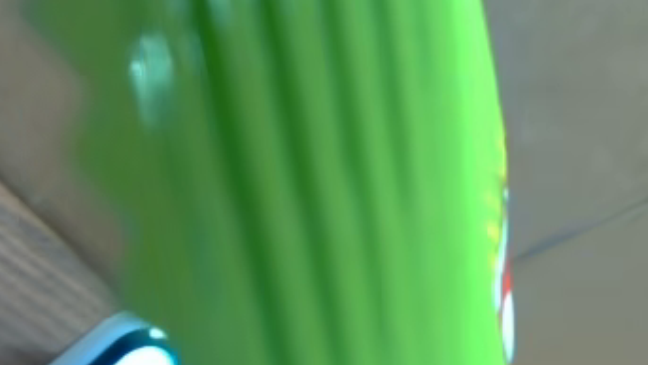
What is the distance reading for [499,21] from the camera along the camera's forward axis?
0.648 feet

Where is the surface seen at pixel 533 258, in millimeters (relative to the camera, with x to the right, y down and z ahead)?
(84, 30, 238)

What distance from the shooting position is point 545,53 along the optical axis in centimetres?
19.7

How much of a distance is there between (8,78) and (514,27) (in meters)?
0.227

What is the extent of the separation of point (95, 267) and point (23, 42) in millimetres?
112

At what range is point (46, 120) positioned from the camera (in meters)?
0.296

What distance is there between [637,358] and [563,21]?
146 millimetres

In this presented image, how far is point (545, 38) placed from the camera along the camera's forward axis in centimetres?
19.4

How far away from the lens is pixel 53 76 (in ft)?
0.919

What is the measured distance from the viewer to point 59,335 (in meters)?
0.290

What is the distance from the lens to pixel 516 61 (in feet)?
0.662

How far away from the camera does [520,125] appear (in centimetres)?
21.3

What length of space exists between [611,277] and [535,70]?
3.51 inches

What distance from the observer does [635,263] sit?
0.223 metres

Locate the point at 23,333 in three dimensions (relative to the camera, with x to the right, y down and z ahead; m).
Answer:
(-0.131, 0.066, 0.280)

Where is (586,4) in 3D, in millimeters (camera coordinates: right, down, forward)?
(82, -56, 184)

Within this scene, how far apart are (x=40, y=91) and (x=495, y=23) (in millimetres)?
206
